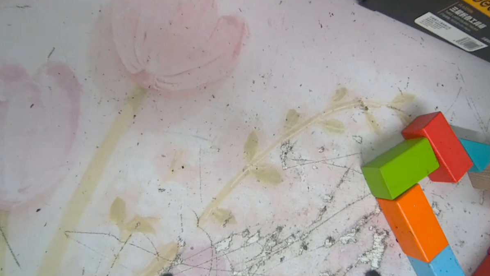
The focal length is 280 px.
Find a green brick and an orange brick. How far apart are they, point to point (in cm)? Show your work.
Green brick: pixel (405, 164), depth ≈ 24.9 cm
Orange brick: pixel (408, 212), depth ≈ 24.5 cm
Gap in the image plane ≈ 3.9 cm
Depth gap = 24.9 - 24.5 = 0.4 cm
Total distance = √(gap in the image plane² + depth gap²) = √(3.9² + 0.4²) = 3.9 cm
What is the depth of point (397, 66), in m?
0.295
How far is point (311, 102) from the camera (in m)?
0.264
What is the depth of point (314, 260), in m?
0.248
